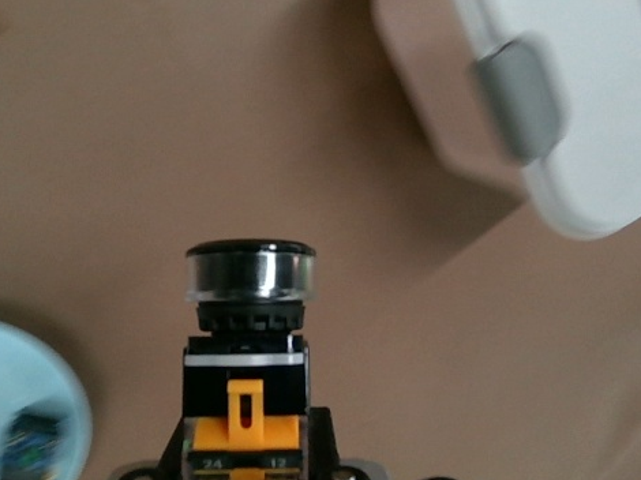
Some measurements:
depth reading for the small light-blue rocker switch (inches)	Not in frame.
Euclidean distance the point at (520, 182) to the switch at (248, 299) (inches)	9.6
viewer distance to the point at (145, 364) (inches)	15.7
